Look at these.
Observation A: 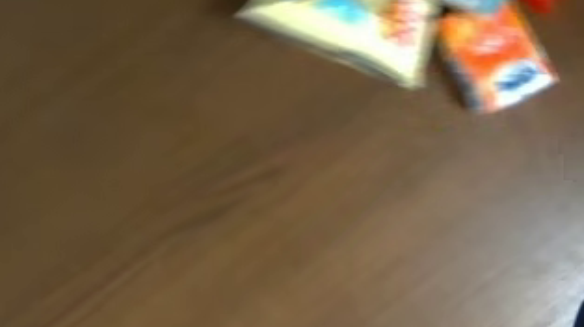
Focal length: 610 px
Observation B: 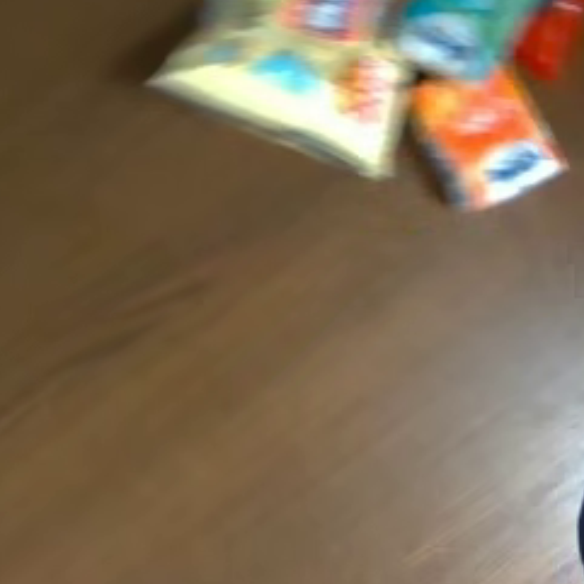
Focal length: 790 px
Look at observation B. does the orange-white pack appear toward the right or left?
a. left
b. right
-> b. right
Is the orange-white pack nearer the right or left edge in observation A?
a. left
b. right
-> b. right
